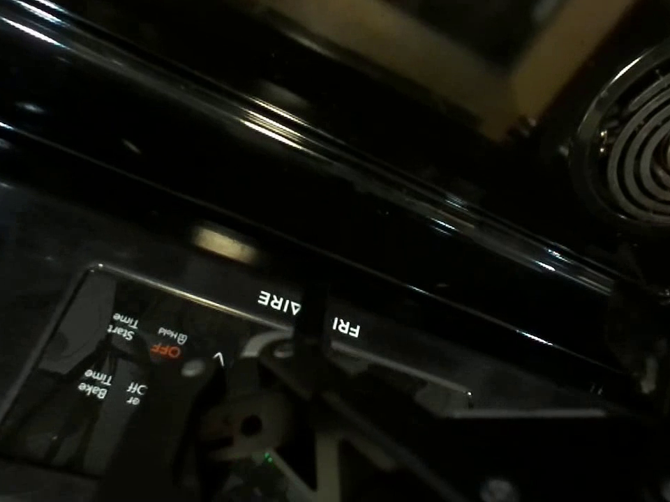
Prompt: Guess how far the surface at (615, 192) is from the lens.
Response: I'd say 40.0 centimetres.

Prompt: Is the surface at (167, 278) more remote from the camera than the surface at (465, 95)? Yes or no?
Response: no

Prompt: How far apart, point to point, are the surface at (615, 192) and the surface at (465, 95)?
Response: It comes to 15.0 centimetres.

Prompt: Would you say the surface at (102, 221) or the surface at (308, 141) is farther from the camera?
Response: the surface at (308, 141)

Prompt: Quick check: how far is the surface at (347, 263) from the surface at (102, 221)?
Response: Looks like 16.3 centimetres.

